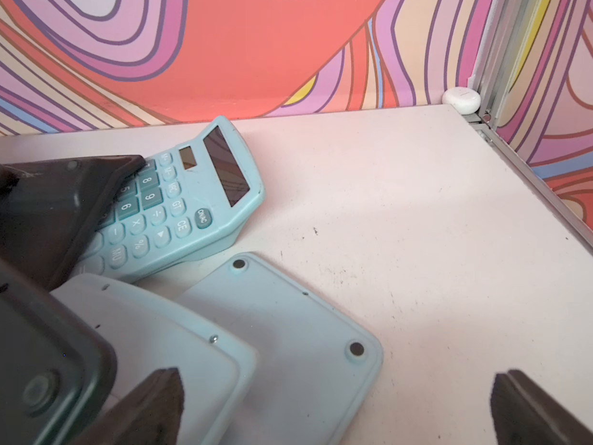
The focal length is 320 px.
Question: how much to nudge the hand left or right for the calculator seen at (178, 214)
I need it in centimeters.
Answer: It's 12.1 cm left.

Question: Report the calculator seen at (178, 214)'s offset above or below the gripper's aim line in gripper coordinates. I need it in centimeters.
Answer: The gripper should go 2.2 cm down.

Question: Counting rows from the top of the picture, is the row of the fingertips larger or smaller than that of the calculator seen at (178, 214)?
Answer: The row number is larger for the fingertips.

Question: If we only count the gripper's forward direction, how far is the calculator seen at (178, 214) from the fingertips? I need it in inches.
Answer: About 5.6 in, forward only.

